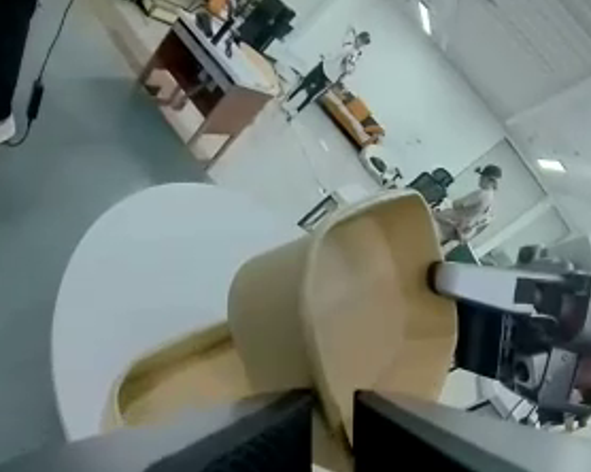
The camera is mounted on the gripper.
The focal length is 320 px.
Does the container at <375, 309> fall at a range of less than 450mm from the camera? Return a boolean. True
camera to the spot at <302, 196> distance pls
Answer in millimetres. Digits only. 2993
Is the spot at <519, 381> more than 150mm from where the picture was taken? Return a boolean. True
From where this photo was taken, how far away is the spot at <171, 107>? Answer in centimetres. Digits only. 211.8
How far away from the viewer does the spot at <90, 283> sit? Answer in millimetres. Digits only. 236
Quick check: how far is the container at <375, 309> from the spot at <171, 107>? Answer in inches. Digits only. 91.9
